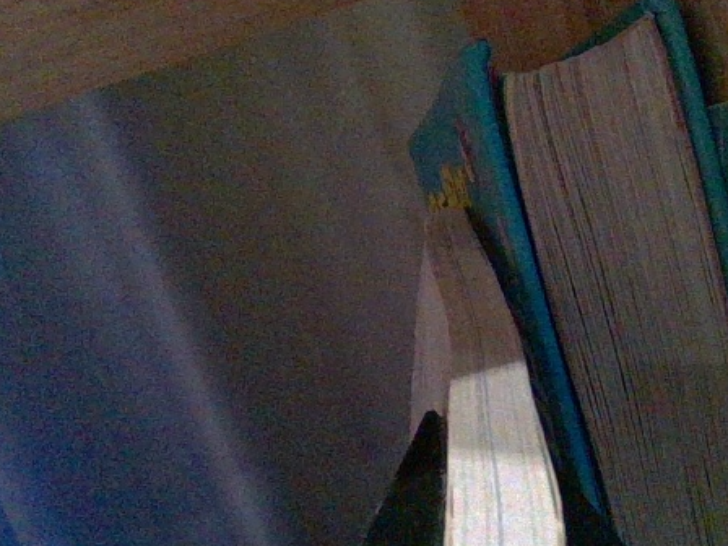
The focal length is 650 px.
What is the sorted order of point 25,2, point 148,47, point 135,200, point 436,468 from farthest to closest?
1. point 135,200
2. point 148,47
3. point 25,2
4. point 436,468

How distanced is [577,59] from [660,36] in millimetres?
16

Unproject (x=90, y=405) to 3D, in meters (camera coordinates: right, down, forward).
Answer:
(-0.188, 0.092, 0.457)

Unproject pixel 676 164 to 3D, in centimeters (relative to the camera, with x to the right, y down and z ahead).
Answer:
(5.7, -2.0, 11.5)

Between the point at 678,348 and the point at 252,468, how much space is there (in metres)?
0.395

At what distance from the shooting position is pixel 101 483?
46.4 centimetres

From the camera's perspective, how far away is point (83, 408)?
1.500 feet

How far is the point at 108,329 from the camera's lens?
0.451m

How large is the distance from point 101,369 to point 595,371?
40.6cm

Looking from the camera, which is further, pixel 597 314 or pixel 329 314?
pixel 329 314

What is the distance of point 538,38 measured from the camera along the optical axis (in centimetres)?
20.4

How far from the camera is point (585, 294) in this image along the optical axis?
0.382ft

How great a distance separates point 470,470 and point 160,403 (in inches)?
16.54

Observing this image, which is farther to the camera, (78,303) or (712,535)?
(78,303)

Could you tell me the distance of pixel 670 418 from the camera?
11.8cm

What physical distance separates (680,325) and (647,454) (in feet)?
0.083

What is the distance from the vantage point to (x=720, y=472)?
0.119 metres

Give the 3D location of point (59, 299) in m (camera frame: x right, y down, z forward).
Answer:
(-0.202, 0.018, 0.446)

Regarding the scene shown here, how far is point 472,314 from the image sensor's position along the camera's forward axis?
0.105 meters

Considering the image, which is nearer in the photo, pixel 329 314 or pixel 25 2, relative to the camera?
pixel 25 2

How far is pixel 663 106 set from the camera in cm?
11.4

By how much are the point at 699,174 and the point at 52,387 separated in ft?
1.464

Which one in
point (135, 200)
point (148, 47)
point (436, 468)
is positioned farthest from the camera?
point (135, 200)
